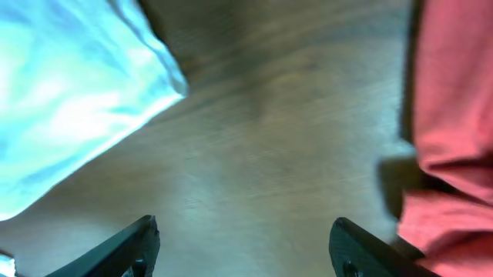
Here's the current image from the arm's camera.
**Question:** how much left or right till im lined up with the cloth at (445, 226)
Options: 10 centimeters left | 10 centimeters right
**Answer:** 10 centimeters right

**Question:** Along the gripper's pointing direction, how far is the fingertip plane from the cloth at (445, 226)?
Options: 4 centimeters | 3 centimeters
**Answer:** 3 centimeters

